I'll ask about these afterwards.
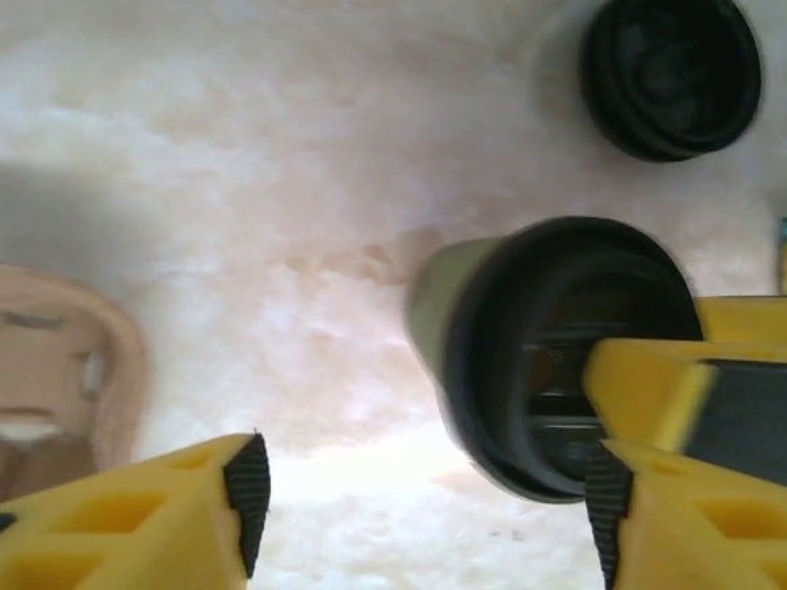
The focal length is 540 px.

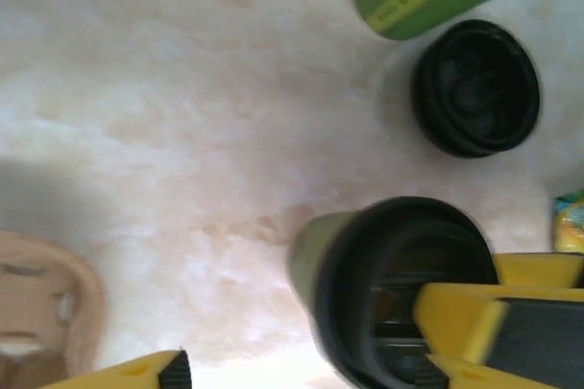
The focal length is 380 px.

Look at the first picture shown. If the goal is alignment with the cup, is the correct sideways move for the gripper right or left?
right
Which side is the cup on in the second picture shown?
right
